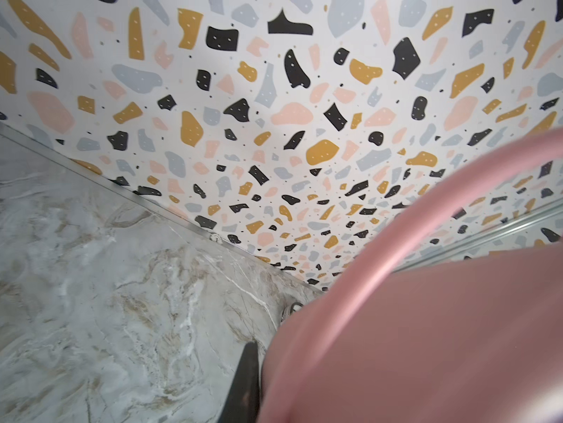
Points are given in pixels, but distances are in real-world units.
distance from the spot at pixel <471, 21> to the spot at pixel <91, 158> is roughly 65 centimetres
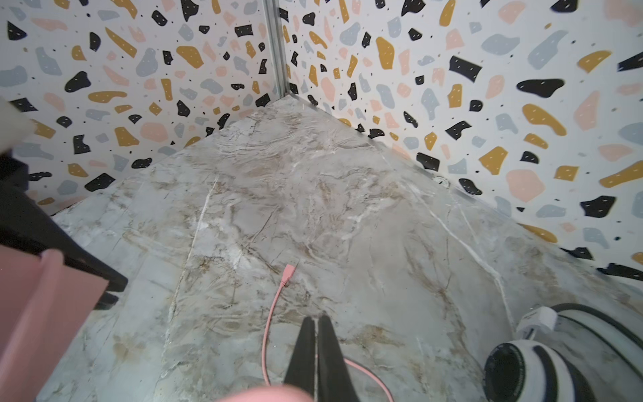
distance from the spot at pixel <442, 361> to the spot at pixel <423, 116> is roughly 42 centimetres
